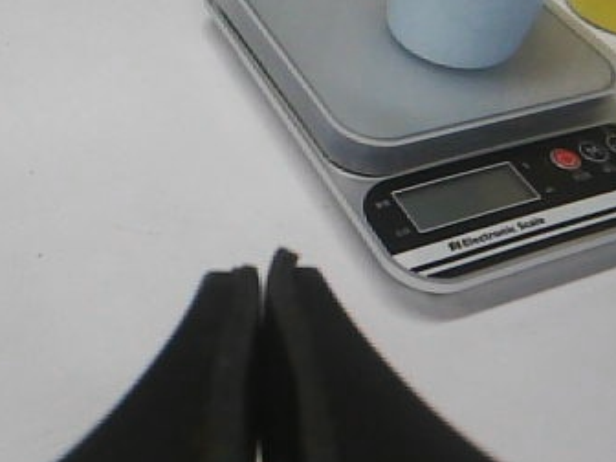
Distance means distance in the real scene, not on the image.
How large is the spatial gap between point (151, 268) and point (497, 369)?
4.92 inches

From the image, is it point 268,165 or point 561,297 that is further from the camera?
point 268,165

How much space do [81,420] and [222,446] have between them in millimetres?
218

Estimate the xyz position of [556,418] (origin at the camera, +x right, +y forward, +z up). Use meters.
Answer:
(0.080, 0.309, -0.060)

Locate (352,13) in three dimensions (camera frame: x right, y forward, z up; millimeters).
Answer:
(20, 389, 95)

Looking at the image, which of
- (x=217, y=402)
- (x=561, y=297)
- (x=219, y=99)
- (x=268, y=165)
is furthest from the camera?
(x=219, y=99)

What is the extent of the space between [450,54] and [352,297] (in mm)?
108

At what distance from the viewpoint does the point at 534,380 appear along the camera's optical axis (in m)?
0.32

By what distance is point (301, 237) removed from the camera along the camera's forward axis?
1.135 feet

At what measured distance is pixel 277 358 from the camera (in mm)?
105

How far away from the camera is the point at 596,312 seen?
1.121ft

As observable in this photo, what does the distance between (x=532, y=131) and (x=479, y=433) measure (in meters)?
0.13

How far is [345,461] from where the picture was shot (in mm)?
75

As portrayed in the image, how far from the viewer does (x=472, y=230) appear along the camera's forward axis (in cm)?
33.2

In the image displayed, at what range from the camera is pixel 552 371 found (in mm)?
321

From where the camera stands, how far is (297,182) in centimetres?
36.6

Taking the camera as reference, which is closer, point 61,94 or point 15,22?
point 61,94

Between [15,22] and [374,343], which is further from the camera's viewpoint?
[15,22]

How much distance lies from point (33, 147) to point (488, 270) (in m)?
0.18

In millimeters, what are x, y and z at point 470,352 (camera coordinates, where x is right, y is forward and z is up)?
(55, 321, -41)

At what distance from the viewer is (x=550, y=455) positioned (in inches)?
11.79

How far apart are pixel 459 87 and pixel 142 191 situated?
134 mm

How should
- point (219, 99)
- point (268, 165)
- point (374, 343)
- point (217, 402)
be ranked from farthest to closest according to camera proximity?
1. point (219, 99)
2. point (268, 165)
3. point (374, 343)
4. point (217, 402)
